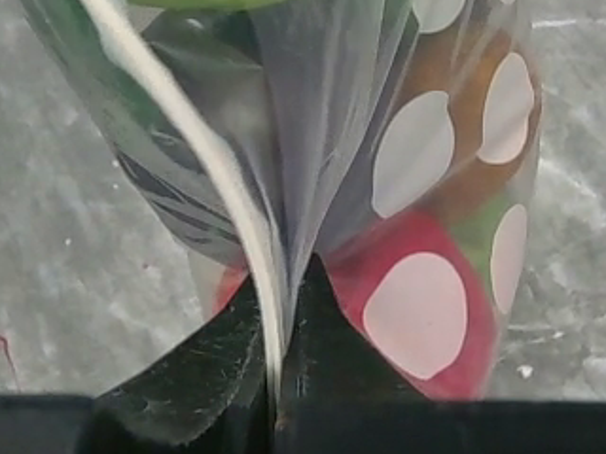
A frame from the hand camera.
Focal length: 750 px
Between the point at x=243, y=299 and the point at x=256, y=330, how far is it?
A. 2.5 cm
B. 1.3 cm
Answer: B. 1.3 cm
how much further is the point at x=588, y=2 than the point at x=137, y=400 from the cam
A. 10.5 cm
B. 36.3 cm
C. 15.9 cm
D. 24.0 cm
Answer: D. 24.0 cm
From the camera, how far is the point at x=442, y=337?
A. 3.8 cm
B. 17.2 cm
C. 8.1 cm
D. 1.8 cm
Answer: B. 17.2 cm
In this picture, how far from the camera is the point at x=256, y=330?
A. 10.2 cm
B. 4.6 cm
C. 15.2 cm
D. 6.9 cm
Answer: A. 10.2 cm
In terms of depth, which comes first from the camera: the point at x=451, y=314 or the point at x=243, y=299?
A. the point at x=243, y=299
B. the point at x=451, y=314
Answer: A. the point at x=243, y=299
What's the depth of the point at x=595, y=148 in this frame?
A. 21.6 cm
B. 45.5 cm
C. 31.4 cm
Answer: C. 31.4 cm
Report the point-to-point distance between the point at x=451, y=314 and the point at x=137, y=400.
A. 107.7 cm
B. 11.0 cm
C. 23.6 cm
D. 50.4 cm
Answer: B. 11.0 cm
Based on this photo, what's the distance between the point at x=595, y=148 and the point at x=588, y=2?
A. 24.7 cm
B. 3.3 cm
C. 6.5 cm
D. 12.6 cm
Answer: C. 6.5 cm
